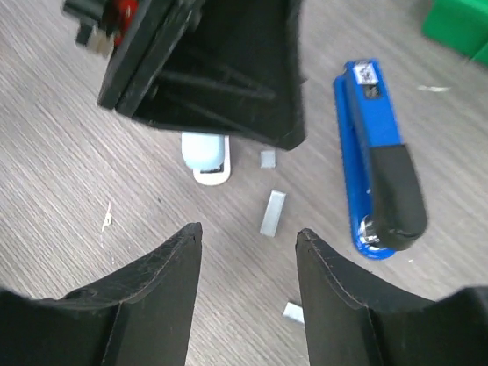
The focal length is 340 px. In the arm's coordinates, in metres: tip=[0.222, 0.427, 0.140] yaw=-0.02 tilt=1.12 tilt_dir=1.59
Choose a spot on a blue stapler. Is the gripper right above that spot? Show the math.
Blue stapler: pixel (386, 203)
Spot straight below the gripper: (260, 255)
Offset right in the image ~ 0.079 m
Offset up in the image ~ 0.027 m
Image right, in the arm's axes = (cos(yaw), sin(yaw)) = (cos(-0.02), sin(-0.02)) = (1.000, -0.020)
Image up, in the arm's axes = (-sin(yaw), cos(yaw)) = (0.020, 1.000)
Move = offset right * image right + offset up * image up = 0.079 * (1.000, -0.020) + 0.027 * (0.020, 1.000) = (0.080, 0.025) m
Target = tip + move = (0.222, 0.427) + (0.080, 0.025) = (0.302, 0.452) m
Distance to move = sqrt(0.080**2 + 0.025**2) = 0.084 m
Lined up (within 0.02 m)? 0.084 >= 0.02, so no
